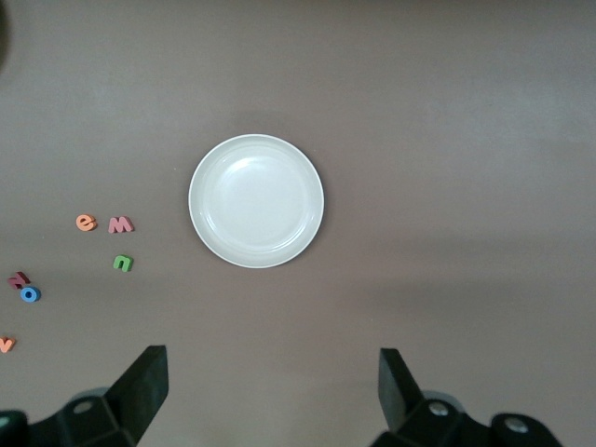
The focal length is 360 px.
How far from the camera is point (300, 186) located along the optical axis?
54.4 cm

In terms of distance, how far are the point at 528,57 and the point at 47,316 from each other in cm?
85.0

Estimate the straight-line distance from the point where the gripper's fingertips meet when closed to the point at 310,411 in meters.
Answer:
0.524

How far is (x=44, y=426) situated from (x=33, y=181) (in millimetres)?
571

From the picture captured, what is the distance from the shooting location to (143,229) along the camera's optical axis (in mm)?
563

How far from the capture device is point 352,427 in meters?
0.623

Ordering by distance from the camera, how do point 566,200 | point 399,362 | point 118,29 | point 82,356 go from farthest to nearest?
point 82,356, point 566,200, point 118,29, point 399,362

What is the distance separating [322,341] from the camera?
1.951ft

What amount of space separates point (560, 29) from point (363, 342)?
550mm

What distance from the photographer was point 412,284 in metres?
0.578

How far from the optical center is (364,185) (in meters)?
0.550

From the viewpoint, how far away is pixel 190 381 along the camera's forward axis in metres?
0.609

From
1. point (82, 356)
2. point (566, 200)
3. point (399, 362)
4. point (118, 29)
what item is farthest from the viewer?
point (82, 356)

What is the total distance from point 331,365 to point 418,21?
1.791 ft

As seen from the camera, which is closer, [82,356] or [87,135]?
[87,135]

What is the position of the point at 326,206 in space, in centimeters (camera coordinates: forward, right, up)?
(55.6, 4.0, 2.9)

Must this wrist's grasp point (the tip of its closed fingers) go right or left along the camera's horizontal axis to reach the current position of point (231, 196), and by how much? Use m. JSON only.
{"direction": "left", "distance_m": 0.094}

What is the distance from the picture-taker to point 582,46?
0.515 m

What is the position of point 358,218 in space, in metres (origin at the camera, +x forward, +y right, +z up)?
(0.559, 0.091, 0.010)

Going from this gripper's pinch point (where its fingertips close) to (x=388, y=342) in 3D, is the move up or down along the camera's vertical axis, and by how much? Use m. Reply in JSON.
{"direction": "down", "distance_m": 0.134}

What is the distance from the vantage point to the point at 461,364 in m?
0.602

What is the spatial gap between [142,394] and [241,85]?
0.478 meters

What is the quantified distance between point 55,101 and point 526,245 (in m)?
0.754

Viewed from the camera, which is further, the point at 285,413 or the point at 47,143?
the point at 285,413

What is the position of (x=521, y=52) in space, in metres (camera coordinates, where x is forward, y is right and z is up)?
(0.517, 0.320, 0.250)

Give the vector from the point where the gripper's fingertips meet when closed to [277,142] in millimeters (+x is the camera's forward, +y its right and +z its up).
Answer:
(356, -23, 179)

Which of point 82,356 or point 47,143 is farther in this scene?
point 82,356
